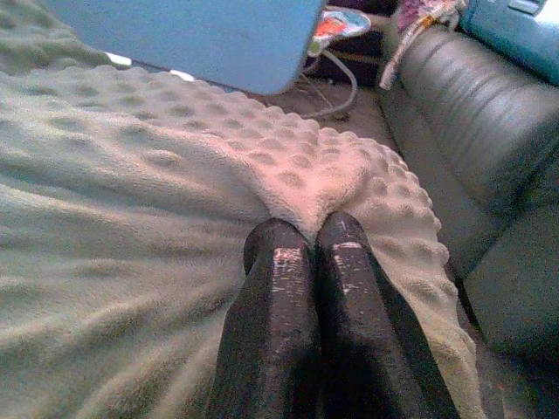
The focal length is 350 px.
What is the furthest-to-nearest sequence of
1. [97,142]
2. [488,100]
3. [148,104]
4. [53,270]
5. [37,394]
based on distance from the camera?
[488,100] > [148,104] > [97,142] > [53,270] > [37,394]

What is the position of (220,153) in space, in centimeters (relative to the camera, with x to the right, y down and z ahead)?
(-1.9, -1.7, 11.1)

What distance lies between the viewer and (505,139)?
1.929ft

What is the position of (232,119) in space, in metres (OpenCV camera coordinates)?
(-0.023, -0.043, 0.174)

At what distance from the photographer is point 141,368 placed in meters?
0.077

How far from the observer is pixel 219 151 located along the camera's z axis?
111 millimetres

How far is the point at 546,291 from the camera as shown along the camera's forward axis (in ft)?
1.749

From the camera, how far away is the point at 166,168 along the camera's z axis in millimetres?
111

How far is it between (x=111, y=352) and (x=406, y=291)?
88 millimetres

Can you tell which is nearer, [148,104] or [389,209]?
[389,209]

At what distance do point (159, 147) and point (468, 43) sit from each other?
3.228ft

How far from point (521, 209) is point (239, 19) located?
1.796 feet

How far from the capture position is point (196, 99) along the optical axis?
0.590 feet

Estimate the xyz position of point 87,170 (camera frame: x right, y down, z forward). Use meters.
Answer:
(-0.057, -0.011, 0.104)

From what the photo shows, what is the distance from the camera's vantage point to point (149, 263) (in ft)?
0.322

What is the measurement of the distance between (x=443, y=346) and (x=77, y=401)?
0.088 m

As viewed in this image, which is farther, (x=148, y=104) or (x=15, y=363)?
(x=148, y=104)

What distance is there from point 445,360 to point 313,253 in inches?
1.87

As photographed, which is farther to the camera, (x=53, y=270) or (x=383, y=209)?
(x=383, y=209)

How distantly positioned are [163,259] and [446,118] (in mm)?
829

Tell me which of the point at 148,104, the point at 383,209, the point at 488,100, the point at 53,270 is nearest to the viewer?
the point at 53,270

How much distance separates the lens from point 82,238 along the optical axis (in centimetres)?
9.5

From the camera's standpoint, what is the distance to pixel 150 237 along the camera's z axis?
101 millimetres
